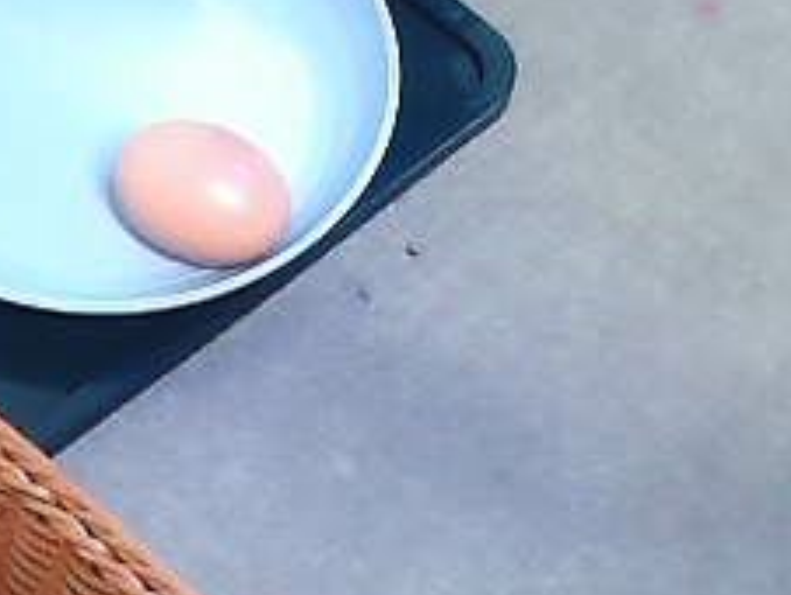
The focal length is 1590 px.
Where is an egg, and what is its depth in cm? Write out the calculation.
Location: (197, 190)
Opposite edges: (113, 192), (288, 192)
Size in pixels = 288 − 113 = 175 px
True size ≈ 5.9 cm
Distance from the camera = focal length × true size / size in pixels = 1590 × 5.9 / 175 = 53.6 cm
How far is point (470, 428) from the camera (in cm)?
51.5
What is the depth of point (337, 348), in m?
0.53
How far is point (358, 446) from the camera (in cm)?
51.0
